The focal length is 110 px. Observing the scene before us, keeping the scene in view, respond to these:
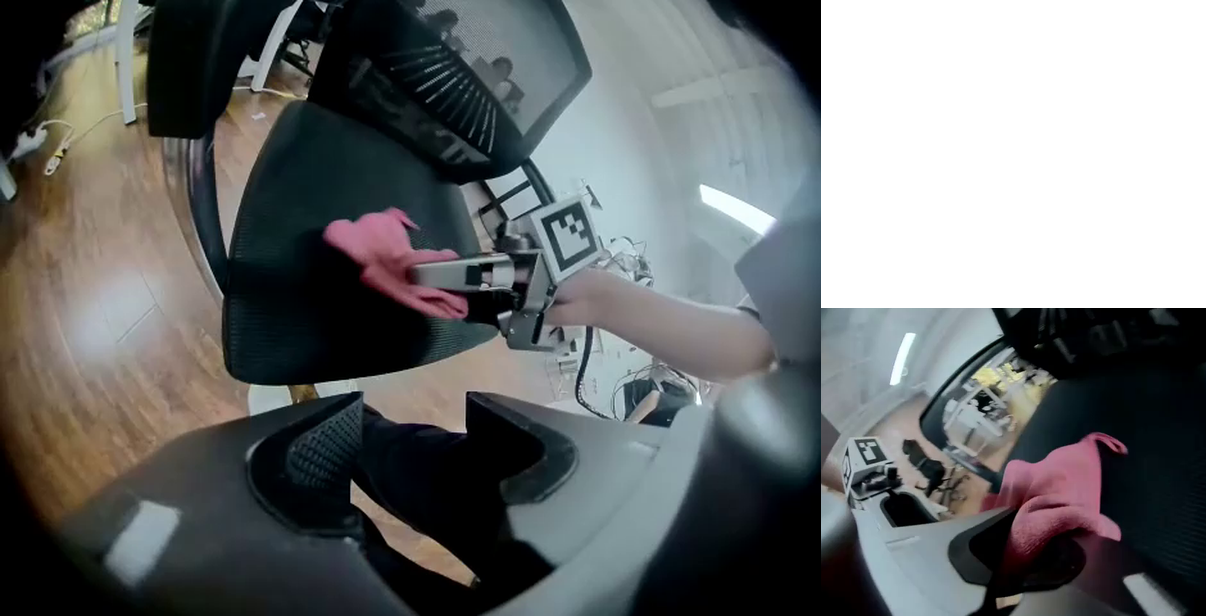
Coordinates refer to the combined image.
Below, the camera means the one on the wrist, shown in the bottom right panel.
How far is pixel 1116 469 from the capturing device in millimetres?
88

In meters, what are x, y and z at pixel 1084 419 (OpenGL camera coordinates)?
(0.113, 0.069, -0.148)

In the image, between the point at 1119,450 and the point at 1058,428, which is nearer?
the point at 1119,450

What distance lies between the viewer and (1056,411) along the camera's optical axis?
0.204 m

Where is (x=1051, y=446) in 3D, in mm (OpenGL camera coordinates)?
(64, 26, -175)

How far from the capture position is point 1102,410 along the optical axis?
0.127 m

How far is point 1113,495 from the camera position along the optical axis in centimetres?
8.2

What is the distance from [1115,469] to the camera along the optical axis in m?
0.089

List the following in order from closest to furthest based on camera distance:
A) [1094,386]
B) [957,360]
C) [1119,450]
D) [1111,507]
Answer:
[1111,507]
[1119,450]
[1094,386]
[957,360]

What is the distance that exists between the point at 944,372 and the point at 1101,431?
3.624 meters

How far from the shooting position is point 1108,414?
0.387 ft

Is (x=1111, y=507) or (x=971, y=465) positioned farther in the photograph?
(x=971, y=465)

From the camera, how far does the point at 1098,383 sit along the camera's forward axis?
149mm

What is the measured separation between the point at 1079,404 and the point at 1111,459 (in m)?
0.119

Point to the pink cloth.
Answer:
(1057, 482)

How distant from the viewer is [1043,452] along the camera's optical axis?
7.20 inches

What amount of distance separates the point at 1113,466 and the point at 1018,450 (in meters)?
0.181
